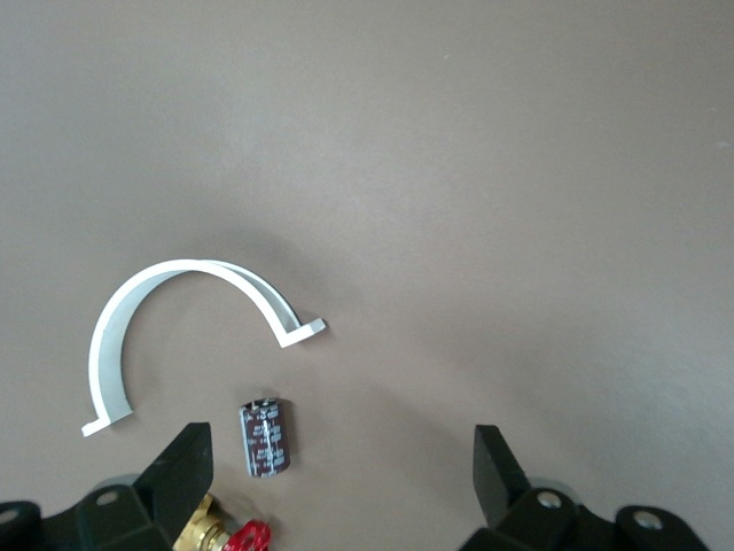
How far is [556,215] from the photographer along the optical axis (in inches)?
11.21

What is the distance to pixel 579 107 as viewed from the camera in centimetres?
28.0

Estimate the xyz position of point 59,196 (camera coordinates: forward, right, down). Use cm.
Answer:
(35.1, -24.8, -6.7)

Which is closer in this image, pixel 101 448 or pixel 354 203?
pixel 354 203

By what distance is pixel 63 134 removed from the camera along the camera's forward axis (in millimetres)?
348

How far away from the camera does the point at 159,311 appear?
0.339 metres

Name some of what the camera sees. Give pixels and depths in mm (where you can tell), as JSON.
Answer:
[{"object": "dark capacitor", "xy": [266, 436], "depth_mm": 301}, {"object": "white half-ring", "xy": [109, 336]}]

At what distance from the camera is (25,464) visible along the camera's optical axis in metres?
0.369

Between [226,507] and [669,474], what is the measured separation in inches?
12.14

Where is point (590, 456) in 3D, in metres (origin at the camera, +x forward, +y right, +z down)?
(0.287, 0.143, 0.114)

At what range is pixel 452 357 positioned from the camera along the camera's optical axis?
0.301 metres

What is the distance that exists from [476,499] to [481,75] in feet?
0.933

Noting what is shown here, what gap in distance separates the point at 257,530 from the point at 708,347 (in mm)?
318

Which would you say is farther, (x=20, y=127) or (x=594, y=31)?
(x=20, y=127)

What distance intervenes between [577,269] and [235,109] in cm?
26.1

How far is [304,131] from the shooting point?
1.026 ft

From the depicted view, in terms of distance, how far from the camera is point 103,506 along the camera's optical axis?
0.101 metres

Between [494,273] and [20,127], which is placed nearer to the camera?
[494,273]
